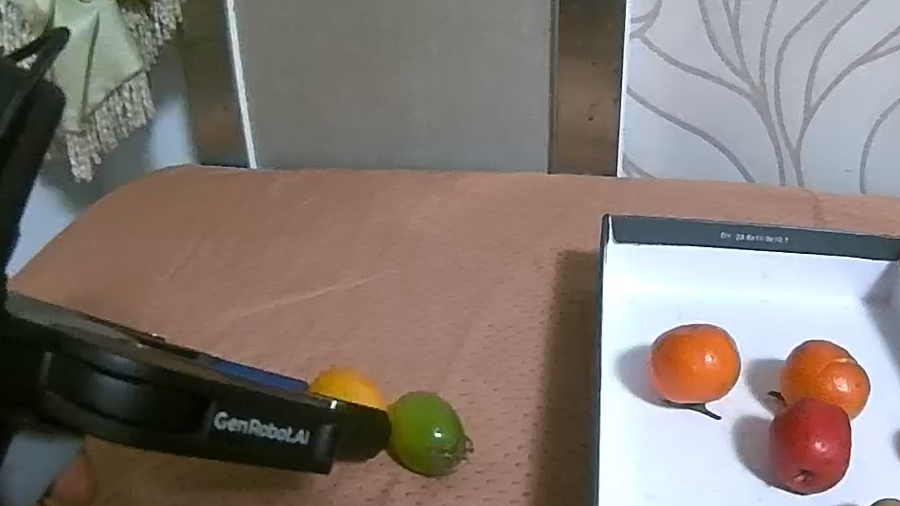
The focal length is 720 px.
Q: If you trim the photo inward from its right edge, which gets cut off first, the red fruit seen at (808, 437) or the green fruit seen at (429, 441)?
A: the red fruit
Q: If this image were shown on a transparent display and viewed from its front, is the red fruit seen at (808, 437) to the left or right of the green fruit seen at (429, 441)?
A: right
